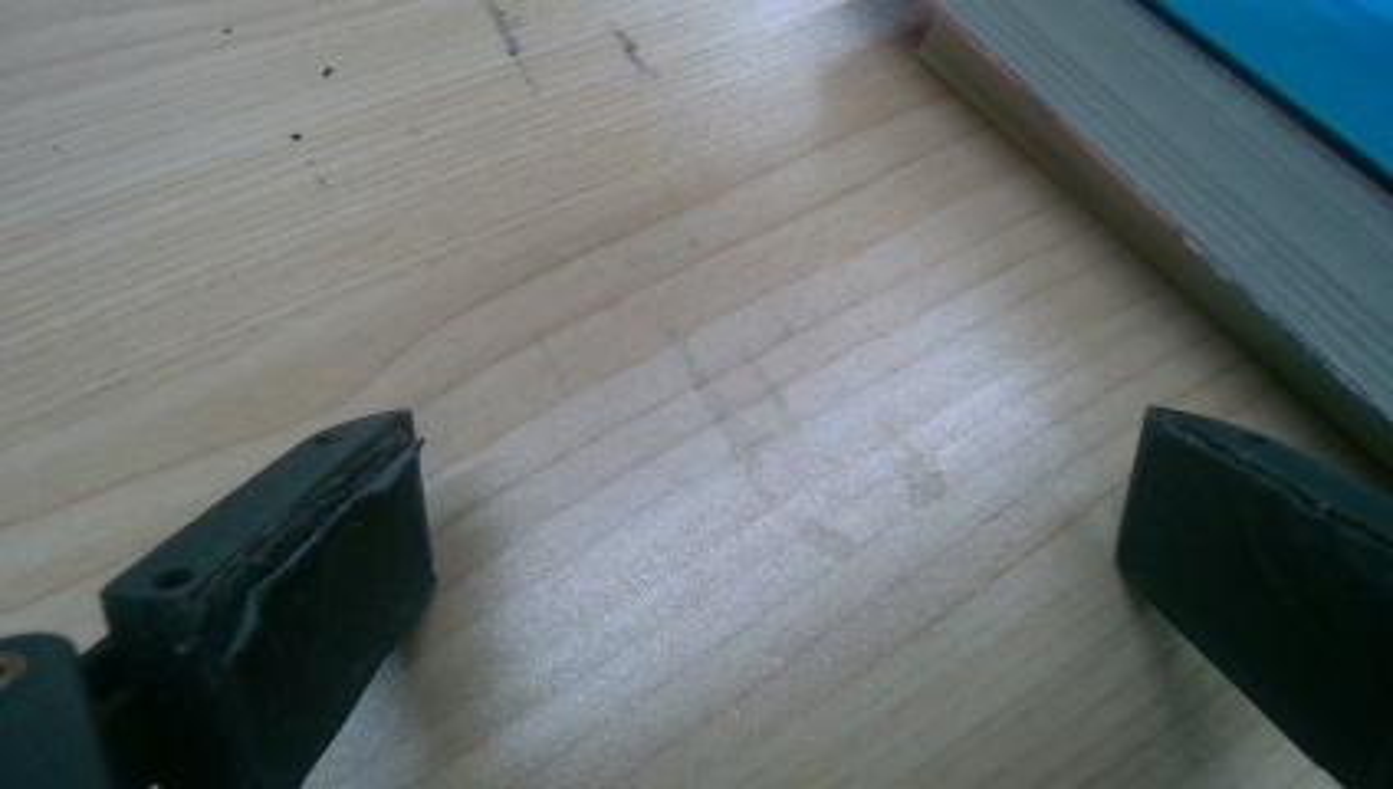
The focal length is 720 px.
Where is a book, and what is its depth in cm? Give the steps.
Pixel: (1236, 198)
Edge pixels: (1143, 252), (1273, 103)
Apparent size = √((1273 − 1143)² + (252 − 103)²) = 198 px
Actual size ≈ 2.9 cm
Distance = focal length × actual size / apparent size = 720 × 2.9 / 198 = 10.5 cm
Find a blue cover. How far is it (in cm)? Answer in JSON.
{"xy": [1309, 47], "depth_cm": 8.9}
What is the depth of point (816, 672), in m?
0.091
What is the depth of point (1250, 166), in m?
0.091
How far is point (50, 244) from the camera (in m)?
0.123
